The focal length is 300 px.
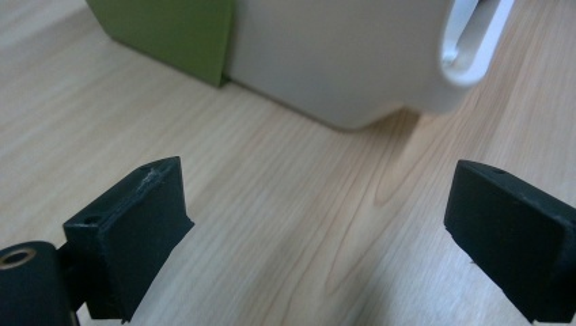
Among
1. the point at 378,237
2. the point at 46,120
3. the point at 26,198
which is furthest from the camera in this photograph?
the point at 46,120

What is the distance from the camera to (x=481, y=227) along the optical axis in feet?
0.24

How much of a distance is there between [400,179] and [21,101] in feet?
0.82

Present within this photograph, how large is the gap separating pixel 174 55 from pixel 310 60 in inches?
4.07

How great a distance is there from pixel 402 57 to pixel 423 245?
0.272 feet

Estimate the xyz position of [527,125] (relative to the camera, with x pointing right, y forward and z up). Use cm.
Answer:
(13.7, 16.8, 2.2)

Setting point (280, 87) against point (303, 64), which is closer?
point (303, 64)

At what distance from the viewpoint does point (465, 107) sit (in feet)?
0.58

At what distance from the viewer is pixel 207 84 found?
0.657ft

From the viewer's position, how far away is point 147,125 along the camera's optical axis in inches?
7.19

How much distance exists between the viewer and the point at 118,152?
17.2cm

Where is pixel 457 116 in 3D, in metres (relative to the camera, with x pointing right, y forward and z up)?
(0.100, 0.174, 0.028)

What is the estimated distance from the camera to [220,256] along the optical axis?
13.6cm

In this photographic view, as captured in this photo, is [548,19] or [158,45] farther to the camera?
[548,19]

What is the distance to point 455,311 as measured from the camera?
119mm

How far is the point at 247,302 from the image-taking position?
0.12m

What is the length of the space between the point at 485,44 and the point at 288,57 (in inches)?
3.39

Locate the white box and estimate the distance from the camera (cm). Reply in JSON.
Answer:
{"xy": [340, 61], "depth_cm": 13.2}
